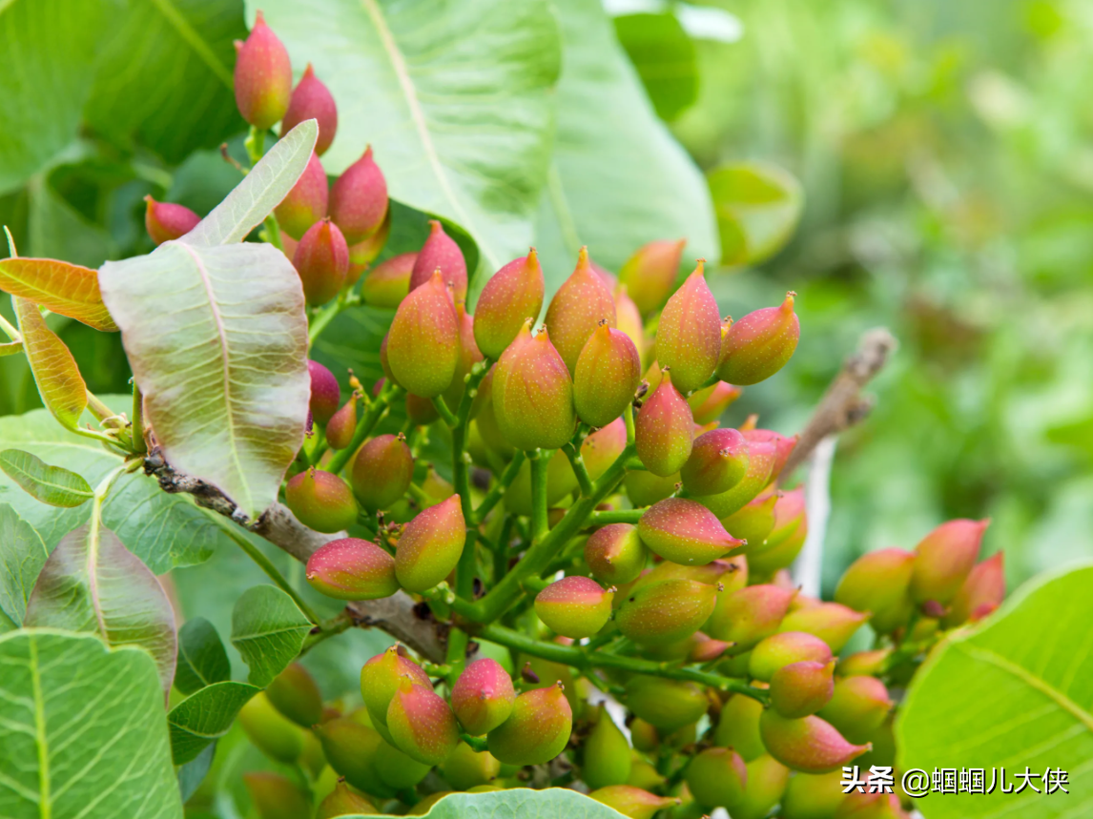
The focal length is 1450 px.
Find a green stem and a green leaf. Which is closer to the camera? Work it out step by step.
Green stem: pixel (611, 661), depth ≈ 22.8 cm
Green leaf: pixel (217, 360), depth ≈ 19.2 cm
Compare the depths: 19.2 < 22.8
Closer to the camera: green leaf
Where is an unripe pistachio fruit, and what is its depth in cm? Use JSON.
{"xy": [690, 333], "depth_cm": 21.3}
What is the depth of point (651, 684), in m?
0.235
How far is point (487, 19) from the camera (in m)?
0.285
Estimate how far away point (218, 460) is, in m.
0.190
